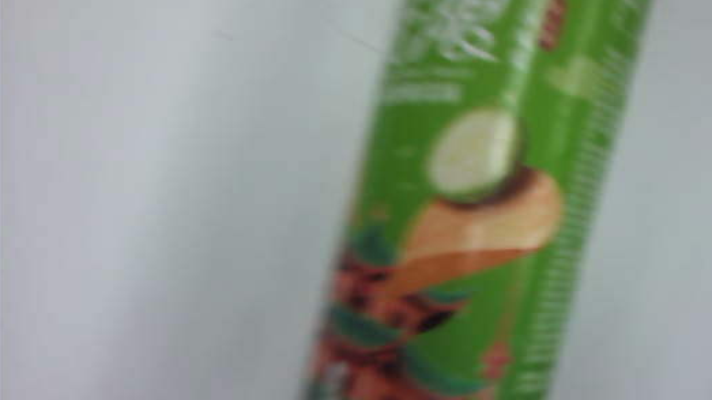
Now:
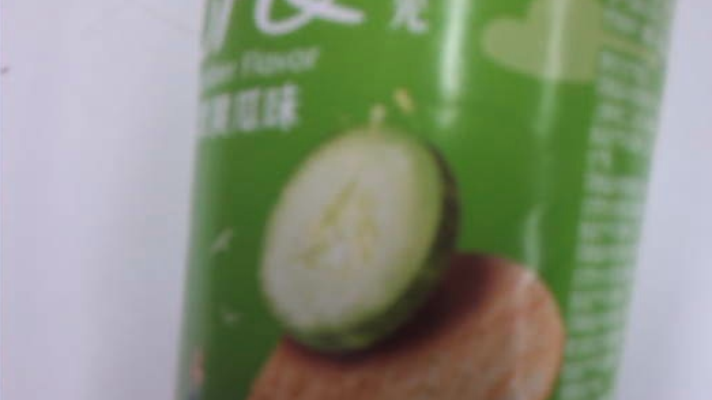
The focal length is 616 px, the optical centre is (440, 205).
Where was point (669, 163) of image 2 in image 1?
[631, 173]
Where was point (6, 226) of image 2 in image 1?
[197, 137]
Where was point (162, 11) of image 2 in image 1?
[327, 21]
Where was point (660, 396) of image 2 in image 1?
[604, 329]
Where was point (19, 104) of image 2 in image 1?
[224, 62]
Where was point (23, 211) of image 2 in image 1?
[211, 130]
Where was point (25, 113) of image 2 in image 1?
[226, 68]
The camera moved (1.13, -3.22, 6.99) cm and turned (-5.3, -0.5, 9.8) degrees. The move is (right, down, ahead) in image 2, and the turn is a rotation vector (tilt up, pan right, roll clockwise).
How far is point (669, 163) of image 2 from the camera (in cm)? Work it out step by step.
Same point in image 1: (631, 173)
Lens distortion: small
Without the rotation = (631, 173) rotated by (5.3, 0.5, -9.8) degrees = (626, 82)
Parallax in y = 82 - 163 = -81 px
Pixels from centre = 82 - 205 = -123 px
Depth = (focal length * move down - pixels from centre * move ahead) / parallax = (616 * (-3.22) - (-123) * 6.99) / (-81) = (-1983.52 - (-859.77)) / (-81) = -1123.75 / (-81) = 13.9 cm
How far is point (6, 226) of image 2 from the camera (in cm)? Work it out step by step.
Same point in image 1: (197, 137)
Lens distortion: small
Without the rotation = (197, 137) rotated by (5.3, 0.5, -9.8) degrees = (187, 122)
Parallax in x = 187 - 6 = 181 px
Pixels from centre = 187 - 440 = -253 px
Depth = (focal length * move right - pixels from centre * move ahead) / parallax = (616 * 1.13 - (-253) * 6.99) / 181 = (696.08 - (-1768.47)) / 181 = 2464.55 / 181 = 13.6 cm
